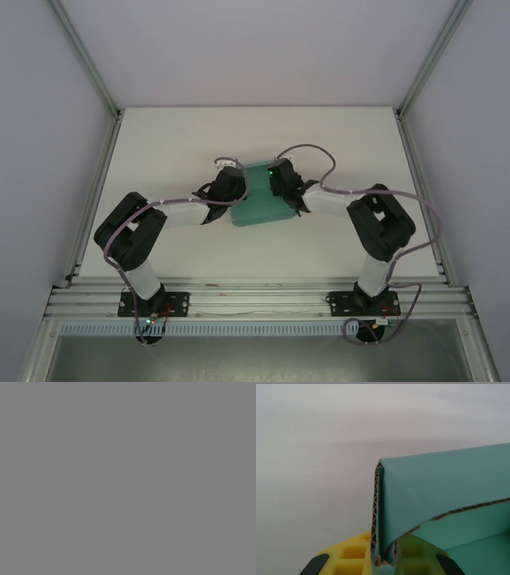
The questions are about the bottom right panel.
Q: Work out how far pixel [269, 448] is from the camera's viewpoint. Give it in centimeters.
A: approximately 16.5 centimeters
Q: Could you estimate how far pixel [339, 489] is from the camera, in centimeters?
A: approximately 16.3 centimeters
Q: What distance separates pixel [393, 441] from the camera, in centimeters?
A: approximately 20.4 centimeters
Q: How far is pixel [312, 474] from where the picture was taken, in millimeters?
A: approximately 163 millimeters
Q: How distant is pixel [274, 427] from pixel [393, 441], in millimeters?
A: approximately 142 millimeters
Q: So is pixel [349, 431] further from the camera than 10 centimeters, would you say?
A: yes
